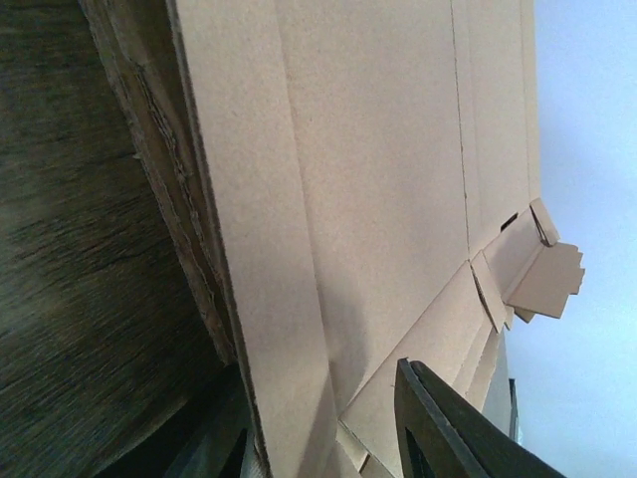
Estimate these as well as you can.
1. Now determine: the spot at pixel (595, 255) or the spot at pixel (239, 76), which is farther from the camera? Format: JSON
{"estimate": "spot at pixel (595, 255)"}
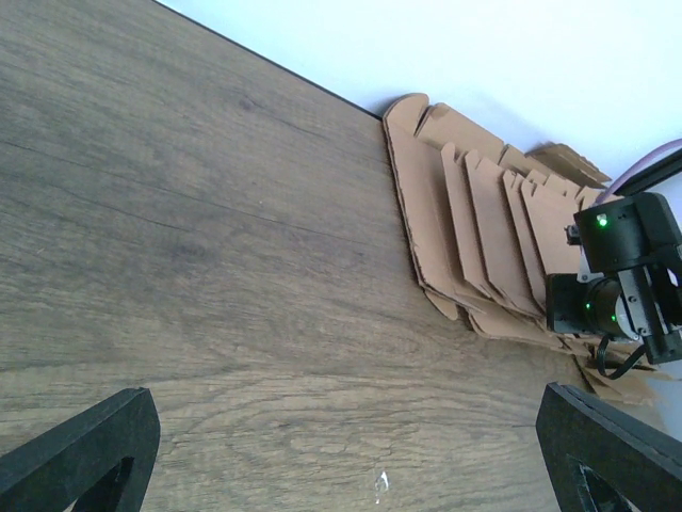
2. Now determine: the spot at pixel (402, 426) or the spot at pixel (210, 332), which is farther from the camera? Format: JSON
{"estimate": "spot at pixel (402, 426)"}
